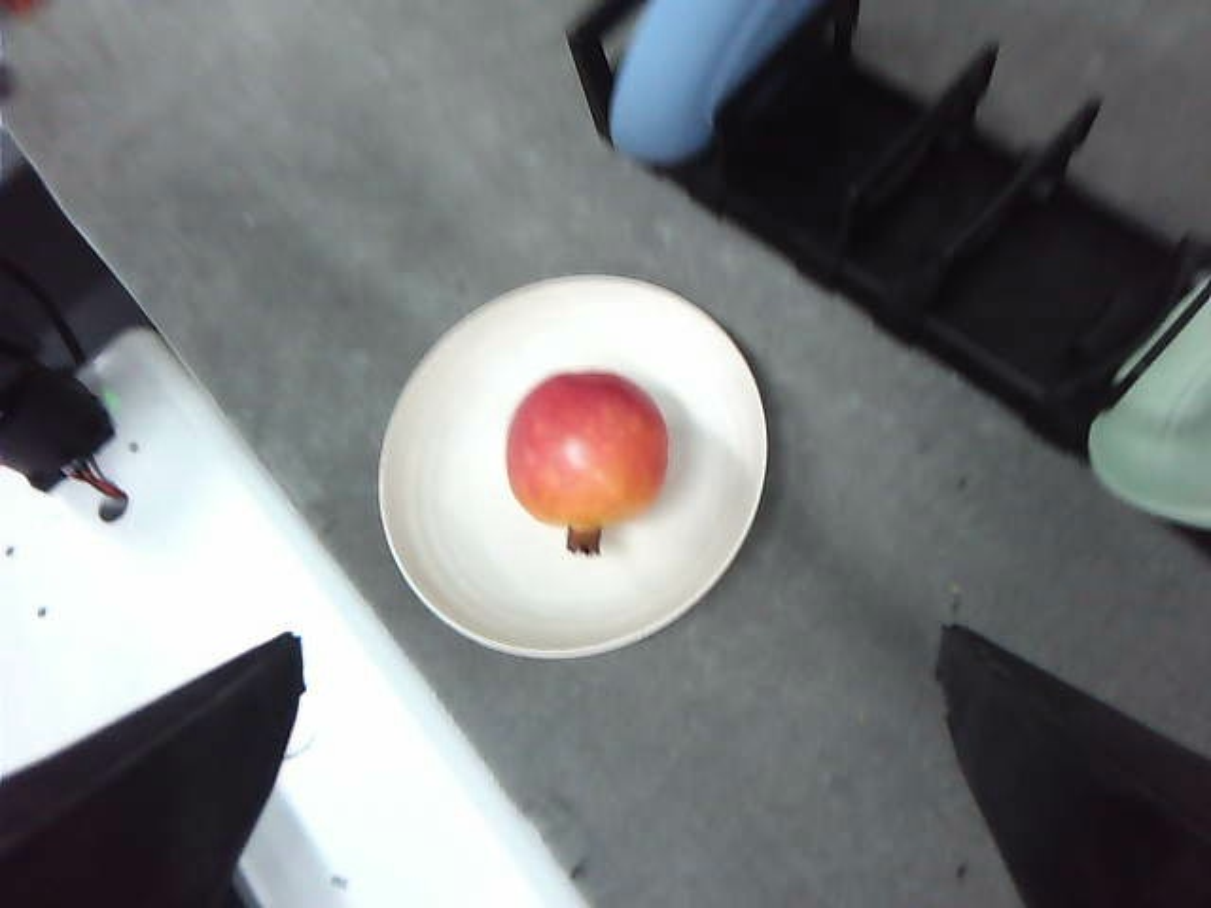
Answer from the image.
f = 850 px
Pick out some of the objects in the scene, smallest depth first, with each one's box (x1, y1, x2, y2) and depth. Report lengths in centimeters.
1. white plate: [1088, 276, 1211, 528], 36.6 cm
2. red pomegranate: [507, 373, 668, 554], 37.8 cm
3. white plate: [380, 276, 766, 658], 44.5 cm
4. black dish rack: [568, 0, 1211, 454], 44.6 cm

